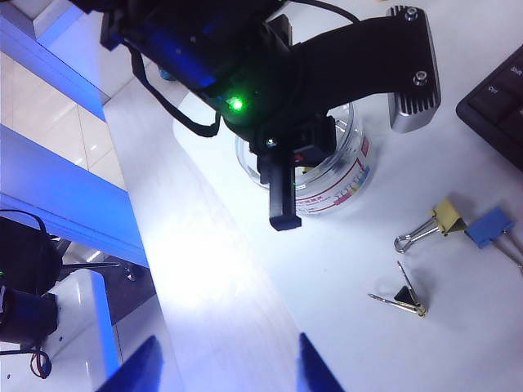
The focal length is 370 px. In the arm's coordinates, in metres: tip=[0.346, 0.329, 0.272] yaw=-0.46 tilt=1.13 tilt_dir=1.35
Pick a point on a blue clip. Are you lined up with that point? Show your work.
Blue clip: pixel (494, 224)
Going straight down, the gripper lands at: (383, 385)
Offset right in the picture ≈ 0.085 m
Offset up in the picture ≈ 0.092 m
Picture right, in the arm's axes = (cos(yaw), sin(yaw)) = (cos(-0.46), sin(-0.46)) = (0.896, -0.444)
Picture up, in the arm's axes = (-sin(yaw), cos(yaw)) = (0.444, 0.896)
Move = offset right × picture right + offset up × picture up = 0.085 × (0.896, -0.444) + 0.092 × (0.444, 0.896) = (0.117, 0.045) m
Goal = tip + move = (0.346, 0.329) + (0.117, 0.045) = (0.463, 0.374) m
Distance to move = √(0.117² + 0.045²) = 0.125 m
Lined up (within 0.02 m)? 0.125 ≥ 0.02, so no
